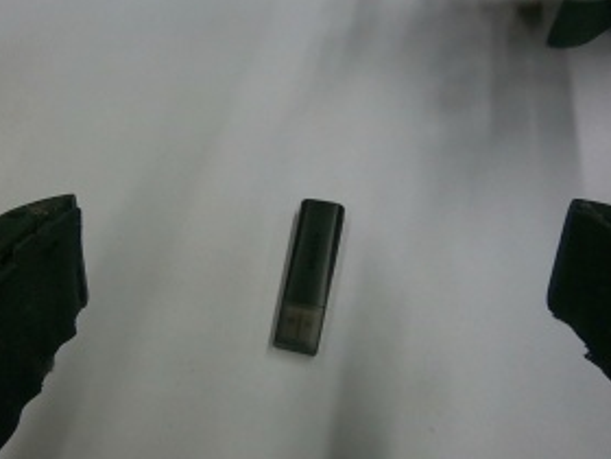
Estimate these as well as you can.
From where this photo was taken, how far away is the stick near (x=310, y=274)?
180 millimeters.
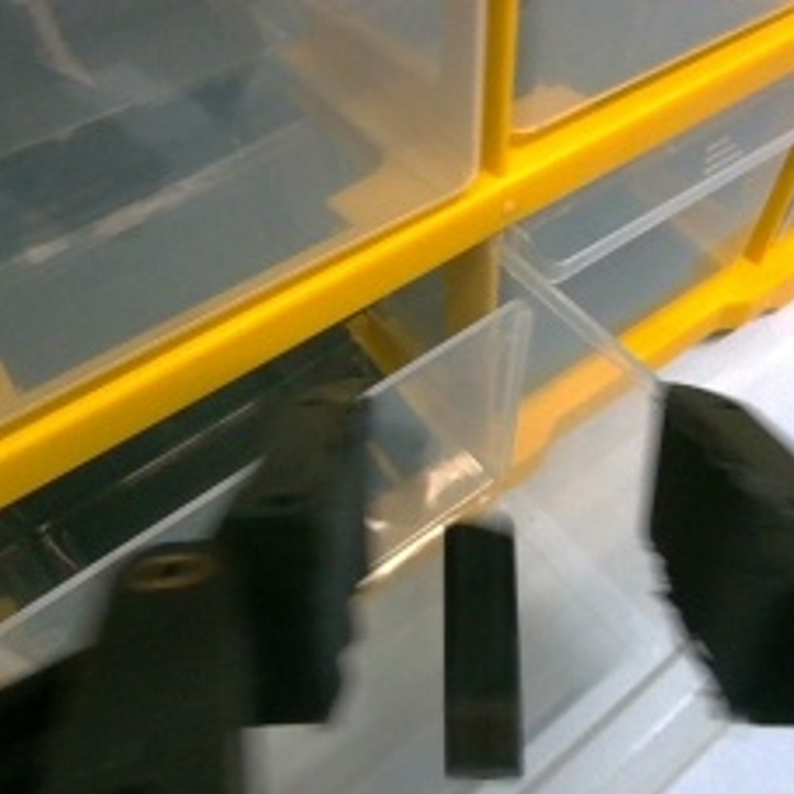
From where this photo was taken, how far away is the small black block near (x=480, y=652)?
175 millimeters.
